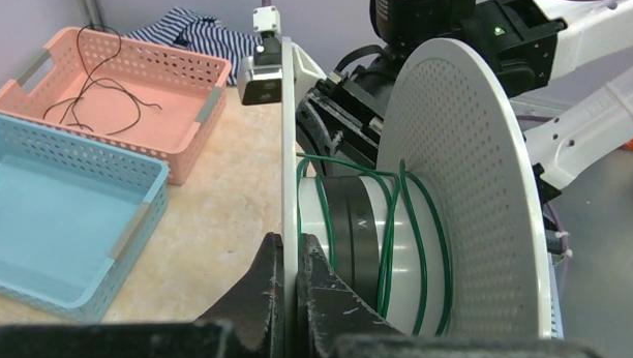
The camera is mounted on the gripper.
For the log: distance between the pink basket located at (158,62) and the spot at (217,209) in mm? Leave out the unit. 284
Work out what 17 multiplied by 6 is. 17 multiplied by 6 is 102.
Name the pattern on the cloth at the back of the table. Dark and white stripes
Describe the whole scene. A gripper in the foreground holds the edge of a white spool wound with green cable, with black and white robot arm parts behind it. To the left, two plastic baskets sit on a light tan tabletop, one blue and one pink with a dark cable inside. A striped cloth lies near the back.
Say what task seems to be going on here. Robot grippers seem to be handling a large white spool with green cable wound on it.
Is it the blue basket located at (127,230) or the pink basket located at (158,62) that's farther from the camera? pink basket
